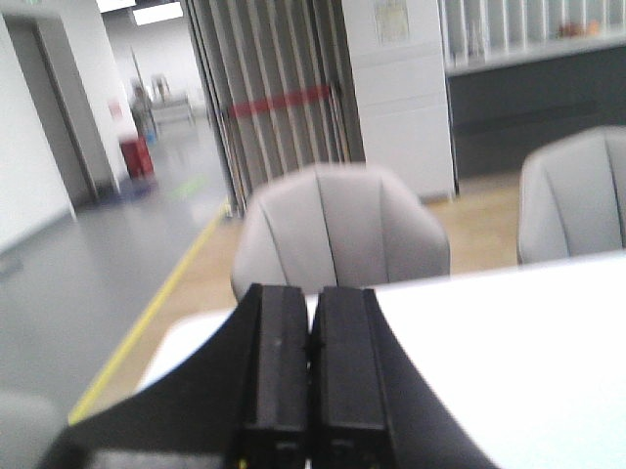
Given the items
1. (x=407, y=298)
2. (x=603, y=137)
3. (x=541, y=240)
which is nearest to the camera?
(x=407, y=298)

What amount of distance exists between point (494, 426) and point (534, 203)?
0.561 m

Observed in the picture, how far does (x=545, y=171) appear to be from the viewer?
3.322 feet

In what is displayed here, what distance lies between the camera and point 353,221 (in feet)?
3.770

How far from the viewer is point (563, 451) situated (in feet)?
1.646

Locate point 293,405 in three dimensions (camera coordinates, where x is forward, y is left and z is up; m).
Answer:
(0.078, 0.003, -0.031)

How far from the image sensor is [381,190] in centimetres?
112.7

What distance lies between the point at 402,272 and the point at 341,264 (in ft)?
0.492

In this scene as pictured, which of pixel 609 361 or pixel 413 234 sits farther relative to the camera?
pixel 413 234

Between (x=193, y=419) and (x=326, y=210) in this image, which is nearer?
(x=193, y=419)

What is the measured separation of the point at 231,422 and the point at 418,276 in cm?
105.3

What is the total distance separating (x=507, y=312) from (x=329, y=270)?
1.628 feet

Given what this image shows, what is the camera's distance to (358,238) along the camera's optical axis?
3.770 ft

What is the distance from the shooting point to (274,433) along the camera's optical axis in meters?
0.073

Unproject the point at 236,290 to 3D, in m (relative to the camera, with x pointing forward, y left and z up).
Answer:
(1.029, 0.167, -0.167)

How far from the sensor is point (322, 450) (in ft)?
0.241

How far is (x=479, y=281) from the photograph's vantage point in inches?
33.47

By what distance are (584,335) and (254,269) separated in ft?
2.078

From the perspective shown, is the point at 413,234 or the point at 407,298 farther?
the point at 413,234

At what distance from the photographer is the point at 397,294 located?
0.858 metres

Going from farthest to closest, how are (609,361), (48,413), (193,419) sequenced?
(48,413) > (609,361) > (193,419)

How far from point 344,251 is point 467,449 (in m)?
1.098

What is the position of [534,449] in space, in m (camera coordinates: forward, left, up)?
(0.510, -0.233, -0.250)
